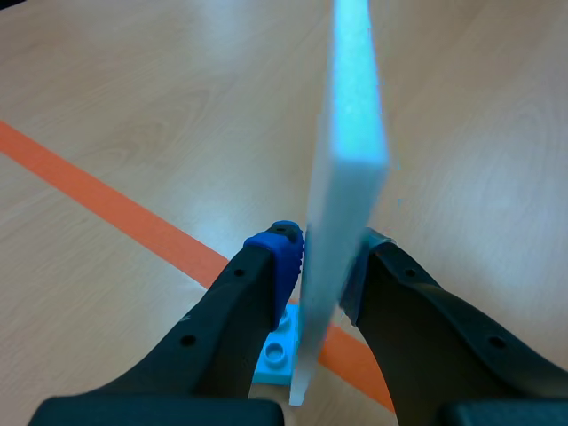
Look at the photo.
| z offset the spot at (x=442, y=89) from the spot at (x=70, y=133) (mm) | 42 |
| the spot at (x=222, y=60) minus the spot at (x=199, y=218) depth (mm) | 109 |
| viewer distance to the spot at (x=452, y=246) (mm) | 205 |
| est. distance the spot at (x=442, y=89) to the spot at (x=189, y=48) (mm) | 239 |
